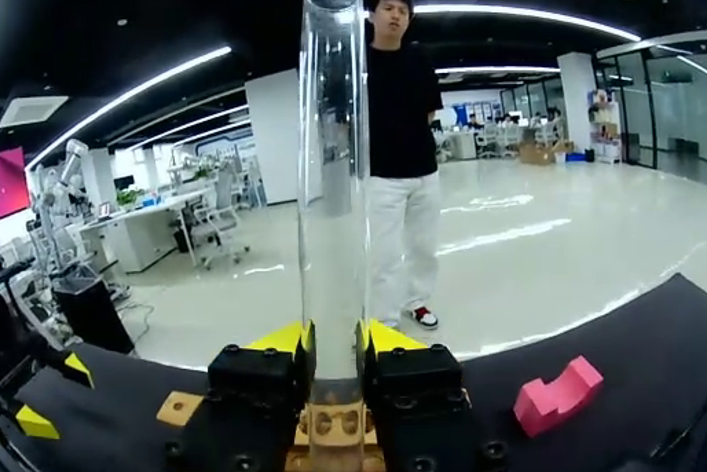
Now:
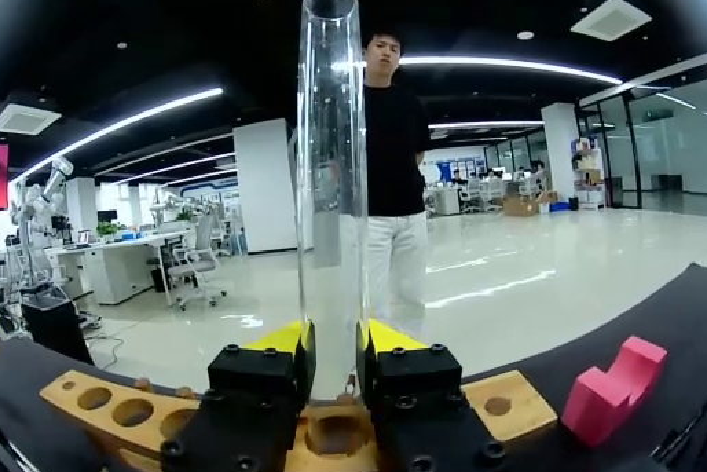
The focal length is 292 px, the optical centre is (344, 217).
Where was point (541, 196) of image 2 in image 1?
[557, 144]
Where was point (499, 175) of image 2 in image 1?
[516, 120]
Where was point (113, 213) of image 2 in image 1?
[130, 179]
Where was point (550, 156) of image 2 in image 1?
[567, 104]
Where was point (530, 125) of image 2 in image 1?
[546, 72]
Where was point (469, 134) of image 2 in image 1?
[485, 78]
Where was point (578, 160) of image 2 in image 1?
[594, 112]
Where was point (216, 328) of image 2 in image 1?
[241, 285]
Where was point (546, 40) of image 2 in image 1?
out of view
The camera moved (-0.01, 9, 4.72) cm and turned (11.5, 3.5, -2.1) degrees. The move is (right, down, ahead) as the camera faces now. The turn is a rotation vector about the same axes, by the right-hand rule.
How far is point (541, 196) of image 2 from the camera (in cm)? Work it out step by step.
Match in image 1: (557, 144)
Lens distortion: too large to triangulate
Estimated depth ~ 485.7 cm
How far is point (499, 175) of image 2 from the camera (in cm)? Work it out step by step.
Match in image 1: (516, 120)
Lens distortion: too large to triangulate
Estimated depth ~ 548.7 cm
